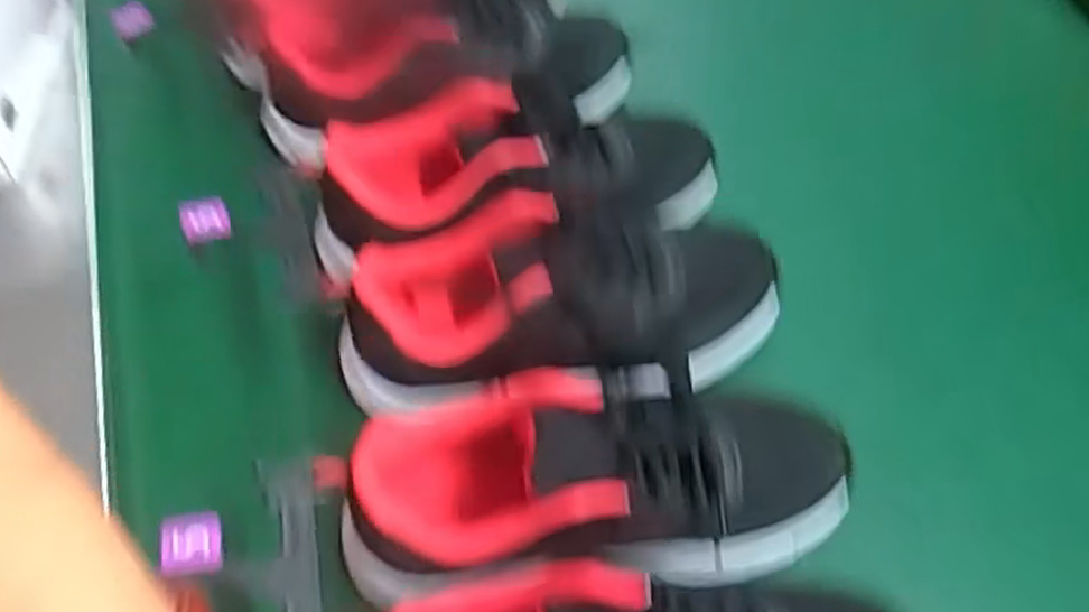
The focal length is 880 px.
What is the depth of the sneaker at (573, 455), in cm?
42.5
